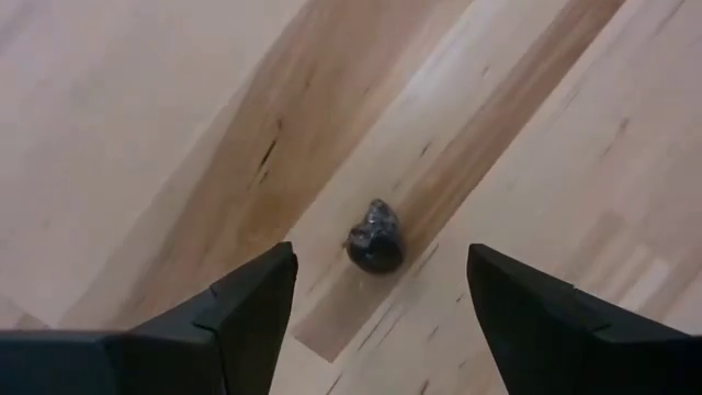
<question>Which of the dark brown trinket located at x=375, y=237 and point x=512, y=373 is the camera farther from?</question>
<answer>the dark brown trinket located at x=375, y=237</answer>
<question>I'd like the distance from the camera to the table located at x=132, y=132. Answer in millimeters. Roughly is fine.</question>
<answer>about 120 millimetres</answer>
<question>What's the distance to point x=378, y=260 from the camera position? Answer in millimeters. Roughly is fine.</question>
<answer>about 126 millimetres</answer>
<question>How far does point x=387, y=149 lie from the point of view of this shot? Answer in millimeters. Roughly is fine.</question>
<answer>about 129 millimetres</answer>
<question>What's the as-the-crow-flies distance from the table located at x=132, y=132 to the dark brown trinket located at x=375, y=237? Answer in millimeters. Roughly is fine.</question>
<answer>about 90 millimetres</answer>
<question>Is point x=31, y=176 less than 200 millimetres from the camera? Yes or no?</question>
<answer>yes</answer>
